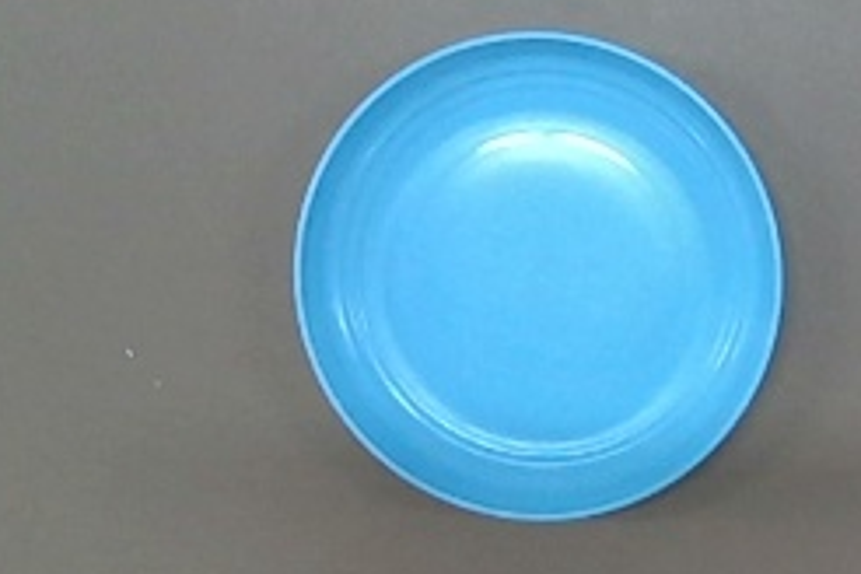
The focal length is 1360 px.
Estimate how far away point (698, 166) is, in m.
0.551
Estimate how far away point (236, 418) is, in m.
0.585
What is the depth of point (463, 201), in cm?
56.1
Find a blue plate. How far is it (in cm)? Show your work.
Location: (540, 281)
Edge pixels: (365, 103), (712, 449)
Span in pixels = √((712 − 365)² + (449 − 103)²) = 490 px
Real span ≈ 19.8 cm
Depth = focal length × real span / span in pixels = 1360 × 19.8 / 490 = 55.0 cm
